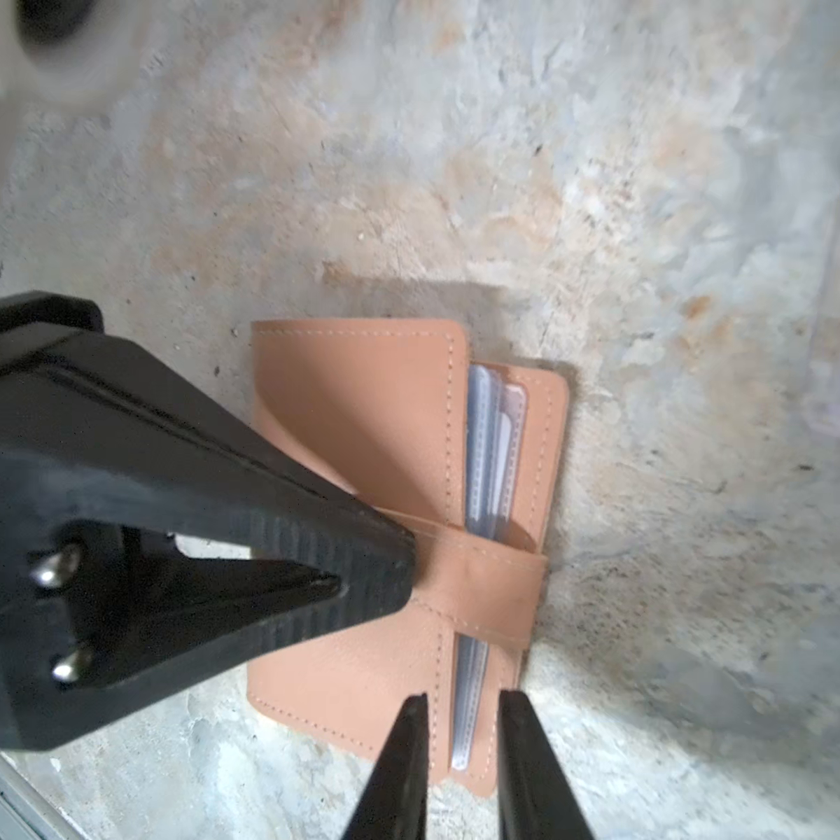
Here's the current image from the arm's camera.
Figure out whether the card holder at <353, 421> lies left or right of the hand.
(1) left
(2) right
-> 1
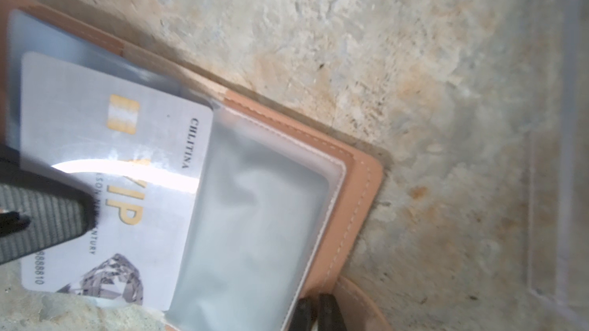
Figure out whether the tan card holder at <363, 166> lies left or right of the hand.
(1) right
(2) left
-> 1
